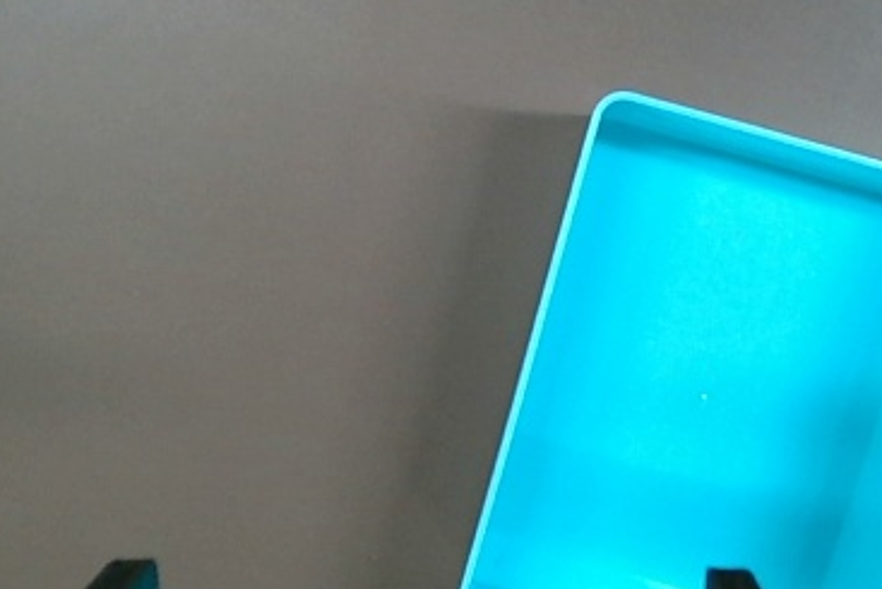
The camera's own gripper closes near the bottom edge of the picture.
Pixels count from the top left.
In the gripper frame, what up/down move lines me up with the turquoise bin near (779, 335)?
3.8 cm down
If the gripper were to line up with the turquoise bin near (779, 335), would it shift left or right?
right
